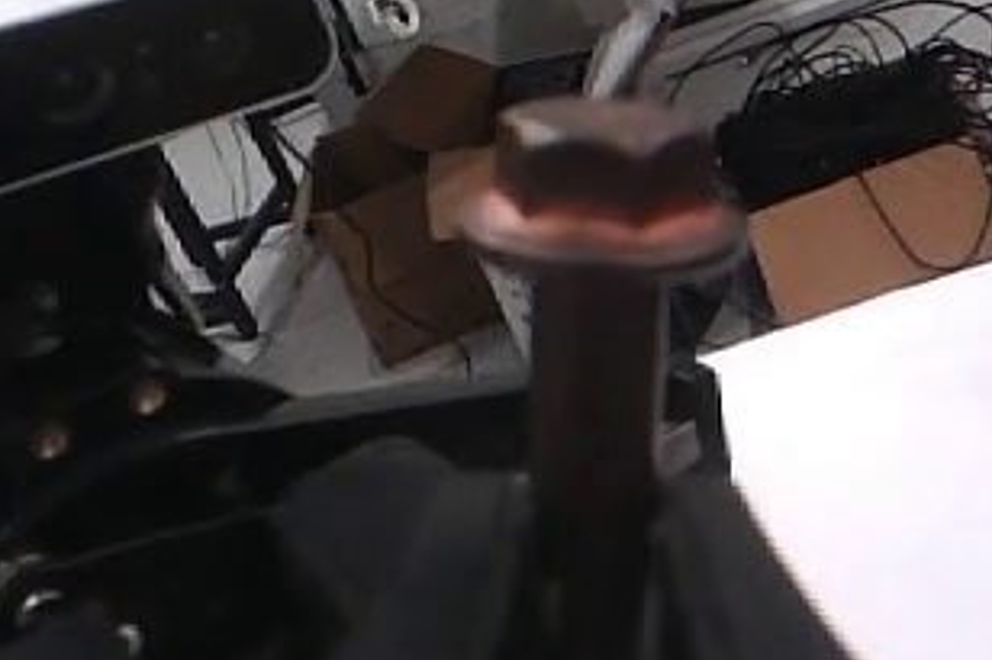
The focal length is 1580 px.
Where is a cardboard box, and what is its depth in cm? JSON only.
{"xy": [909, 220], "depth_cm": 198.1}
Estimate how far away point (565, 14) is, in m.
3.40
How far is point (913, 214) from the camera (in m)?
1.98
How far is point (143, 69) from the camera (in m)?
0.19
